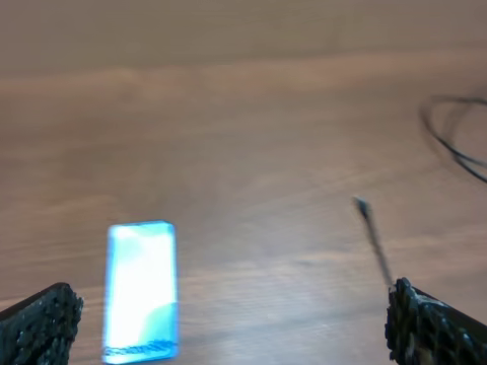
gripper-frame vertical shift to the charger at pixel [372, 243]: 189 millimetres down
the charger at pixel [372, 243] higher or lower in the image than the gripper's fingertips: higher
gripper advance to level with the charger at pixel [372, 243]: 282 millimetres
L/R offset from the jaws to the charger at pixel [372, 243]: 179 millimetres right
